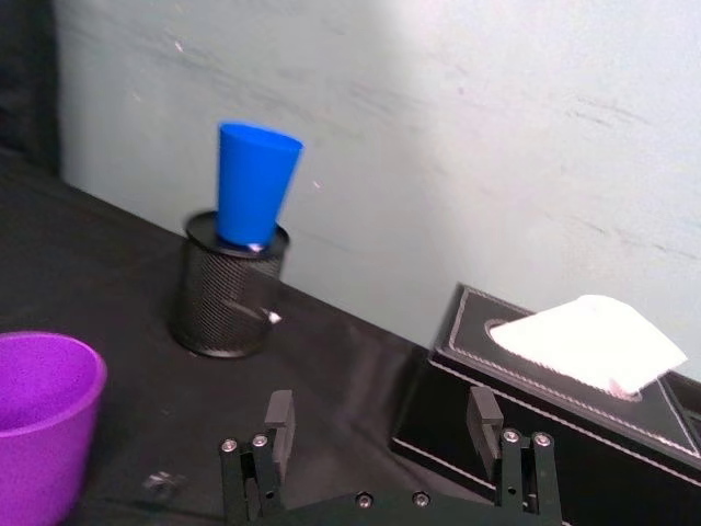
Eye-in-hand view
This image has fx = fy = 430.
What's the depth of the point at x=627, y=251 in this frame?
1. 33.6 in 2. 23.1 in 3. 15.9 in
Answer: 2.
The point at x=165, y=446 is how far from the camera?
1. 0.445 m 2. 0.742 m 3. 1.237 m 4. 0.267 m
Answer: 4.
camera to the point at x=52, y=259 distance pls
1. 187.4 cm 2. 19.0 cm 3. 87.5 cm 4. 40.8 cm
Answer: 4.
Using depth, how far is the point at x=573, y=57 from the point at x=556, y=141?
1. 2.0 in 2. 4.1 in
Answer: 2.
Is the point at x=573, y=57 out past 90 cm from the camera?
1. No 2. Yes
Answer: 1.
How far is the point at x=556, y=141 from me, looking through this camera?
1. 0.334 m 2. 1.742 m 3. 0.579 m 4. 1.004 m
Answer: 3.
